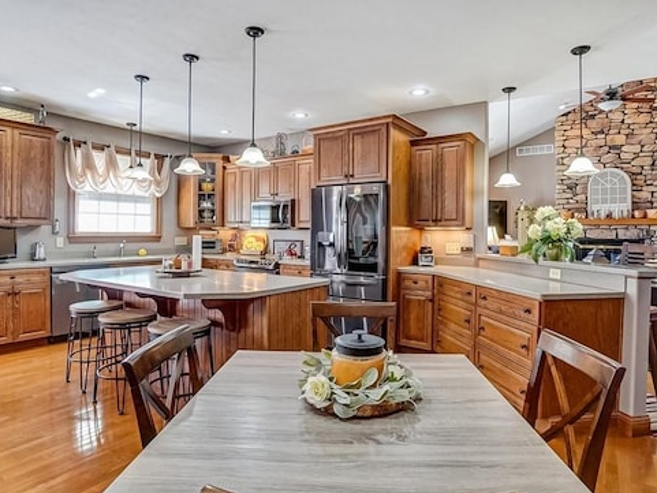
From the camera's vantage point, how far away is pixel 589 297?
2.76 m

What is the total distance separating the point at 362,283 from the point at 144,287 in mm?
2248

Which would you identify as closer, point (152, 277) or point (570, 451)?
point (570, 451)

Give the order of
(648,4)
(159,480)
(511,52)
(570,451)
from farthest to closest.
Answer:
(511,52) → (648,4) → (570,451) → (159,480)

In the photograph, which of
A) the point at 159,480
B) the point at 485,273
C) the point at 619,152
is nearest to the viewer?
the point at 159,480

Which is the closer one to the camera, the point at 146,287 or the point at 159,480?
the point at 159,480

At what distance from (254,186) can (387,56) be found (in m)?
3.22

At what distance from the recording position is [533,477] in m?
0.86

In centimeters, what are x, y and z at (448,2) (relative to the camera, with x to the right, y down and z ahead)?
(73, -149, 262)

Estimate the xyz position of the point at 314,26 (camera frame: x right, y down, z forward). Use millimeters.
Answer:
(-92, -1504, 2960)

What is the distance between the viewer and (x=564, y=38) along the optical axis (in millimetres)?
3082

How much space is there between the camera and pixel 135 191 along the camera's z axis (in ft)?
20.0

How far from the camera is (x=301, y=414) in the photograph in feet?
3.79

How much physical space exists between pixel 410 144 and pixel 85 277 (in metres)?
3.43

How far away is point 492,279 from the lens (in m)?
3.58

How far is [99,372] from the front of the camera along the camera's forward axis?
3257 mm

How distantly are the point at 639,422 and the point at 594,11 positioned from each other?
2.62 meters

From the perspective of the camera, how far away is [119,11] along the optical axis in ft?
9.18

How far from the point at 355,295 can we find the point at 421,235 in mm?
1136

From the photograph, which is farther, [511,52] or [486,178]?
[486,178]

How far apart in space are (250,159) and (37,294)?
10.1 ft

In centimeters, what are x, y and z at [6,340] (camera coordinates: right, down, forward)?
(-326, 95, 445)

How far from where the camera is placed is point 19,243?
197 inches
